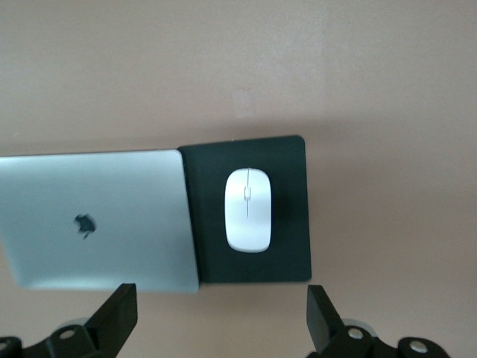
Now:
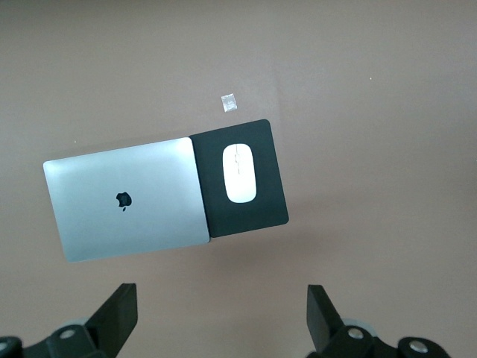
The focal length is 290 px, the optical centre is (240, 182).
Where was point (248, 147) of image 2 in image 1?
[266, 176]
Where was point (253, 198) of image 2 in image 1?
[264, 246]
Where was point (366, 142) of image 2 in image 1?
[451, 190]
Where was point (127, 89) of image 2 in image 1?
[88, 62]
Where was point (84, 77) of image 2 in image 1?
[22, 36]
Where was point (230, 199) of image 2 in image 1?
[232, 244]
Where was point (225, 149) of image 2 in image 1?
[231, 175]
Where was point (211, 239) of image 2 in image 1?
[201, 287]
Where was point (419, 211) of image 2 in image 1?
out of view
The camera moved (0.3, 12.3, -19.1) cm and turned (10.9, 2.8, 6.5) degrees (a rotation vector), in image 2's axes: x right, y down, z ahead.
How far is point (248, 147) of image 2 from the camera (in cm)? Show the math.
In image 1: (266, 176)
Lens distortion: small
Without the rotation = (266, 176) rotated by (-10.9, -2.8, -6.5) degrees = (254, 229)
Disparity in y = 229 - 147 = 82 px
Pixels from centre = 229 - 182 = 47 px
Depth = (focal length · move down - pixels from centre · move ahead) / disparity = (290 · 12.3 - 47 · (-19.1)) / 82 = (3567 - (-897.7)) / 82 = 4464.7 / 82 = 54.4 cm
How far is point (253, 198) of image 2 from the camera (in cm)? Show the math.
In image 1: (264, 246)
Lens distortion: small
Without the rotation = (264, 246) rotated by (-10.9, -2.8, -6.5) degrees = (262, 304)
Disparity in y = 304 - 198 = 106 px
Pixels from centre = 304 - 182 = 122 px
Depth = (focal length · move down - pixels from centre · move ahead) / disparity = (290 · 12.3 - 122 · (-19.1)) / 106 = (3567 - (-2330.2)) / 106 = 5897.2 / 106 = 55.6 cm
